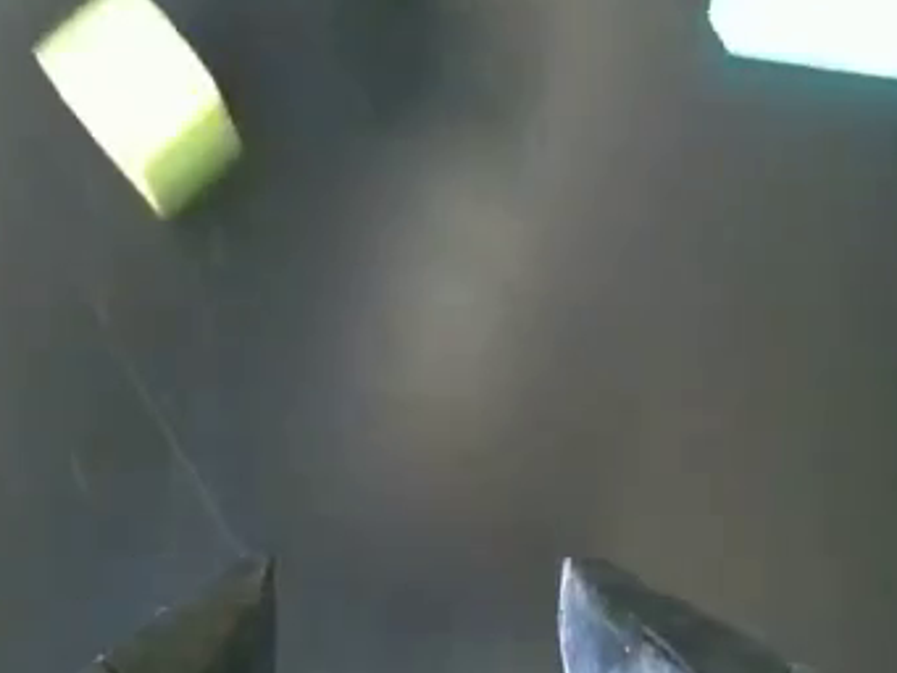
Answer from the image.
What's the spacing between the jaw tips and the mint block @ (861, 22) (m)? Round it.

0.20

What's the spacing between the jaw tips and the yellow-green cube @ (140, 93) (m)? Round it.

0.15

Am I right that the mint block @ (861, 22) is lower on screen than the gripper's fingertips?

no

